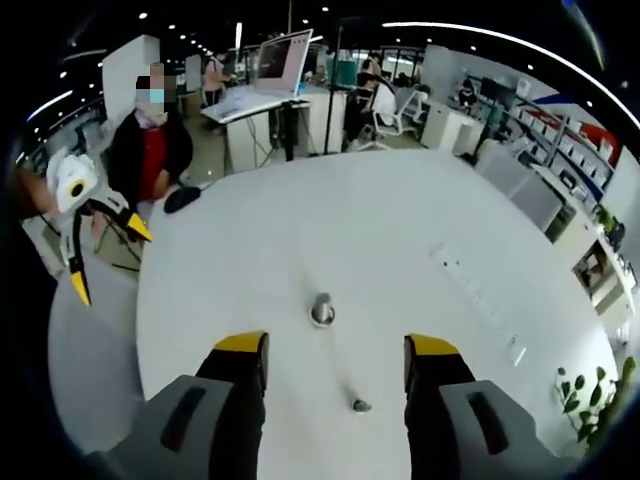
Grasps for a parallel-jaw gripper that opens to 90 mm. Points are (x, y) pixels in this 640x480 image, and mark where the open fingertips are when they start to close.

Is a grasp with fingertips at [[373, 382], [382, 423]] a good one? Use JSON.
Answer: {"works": false, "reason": "misses"}

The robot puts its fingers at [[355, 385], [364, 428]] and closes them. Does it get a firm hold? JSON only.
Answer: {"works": true}

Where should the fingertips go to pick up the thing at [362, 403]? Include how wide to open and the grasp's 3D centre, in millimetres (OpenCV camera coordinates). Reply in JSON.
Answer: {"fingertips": [[360, 393], [360, 421]], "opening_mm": 38, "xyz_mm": [39, 196, 198]}

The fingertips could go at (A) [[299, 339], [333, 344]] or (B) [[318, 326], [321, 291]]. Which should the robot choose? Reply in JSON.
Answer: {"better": "B", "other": "misses"}

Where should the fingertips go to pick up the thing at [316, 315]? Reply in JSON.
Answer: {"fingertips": [[307, 306], [338, 310]]}

